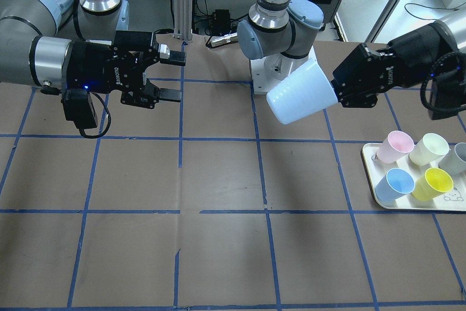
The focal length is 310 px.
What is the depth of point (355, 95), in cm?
48.8
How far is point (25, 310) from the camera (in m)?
0.716
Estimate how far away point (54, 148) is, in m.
0.936
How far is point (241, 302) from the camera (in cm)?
74.6
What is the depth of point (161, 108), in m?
1.027
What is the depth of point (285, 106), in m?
0.461
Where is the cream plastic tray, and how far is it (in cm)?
(403, 183), 86.8 cm
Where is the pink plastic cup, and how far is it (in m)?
(396, 144), 0.942 m
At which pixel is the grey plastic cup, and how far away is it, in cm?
(457, 160), 89.6 cm
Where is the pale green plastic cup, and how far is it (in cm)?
(431, 146), 93.9 cm
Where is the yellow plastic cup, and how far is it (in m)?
(434, 182), 0.884 m
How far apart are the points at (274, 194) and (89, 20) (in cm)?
72.9
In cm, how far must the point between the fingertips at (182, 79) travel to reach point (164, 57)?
6.2
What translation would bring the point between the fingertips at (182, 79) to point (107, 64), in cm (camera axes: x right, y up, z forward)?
-10.9, 1.1, -4.2
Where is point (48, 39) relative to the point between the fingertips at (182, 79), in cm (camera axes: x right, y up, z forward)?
-19.4, 4.7, -4.8
